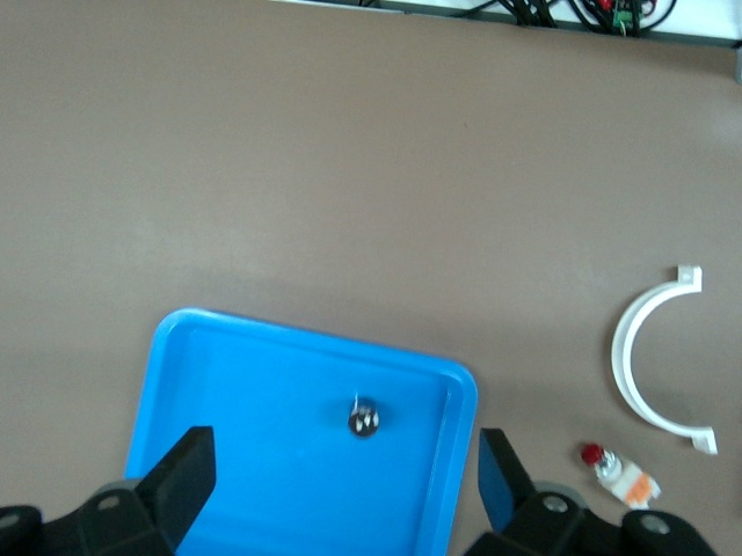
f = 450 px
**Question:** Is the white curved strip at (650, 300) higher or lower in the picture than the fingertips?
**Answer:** In the picture, the white curved strip at (650, 300) appears higher than the fingertips.

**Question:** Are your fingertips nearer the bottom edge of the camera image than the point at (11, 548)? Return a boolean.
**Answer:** False.

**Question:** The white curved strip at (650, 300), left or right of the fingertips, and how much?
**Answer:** About 0.303 metres right, I think.

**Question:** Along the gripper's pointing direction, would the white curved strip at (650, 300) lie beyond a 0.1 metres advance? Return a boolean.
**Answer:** true

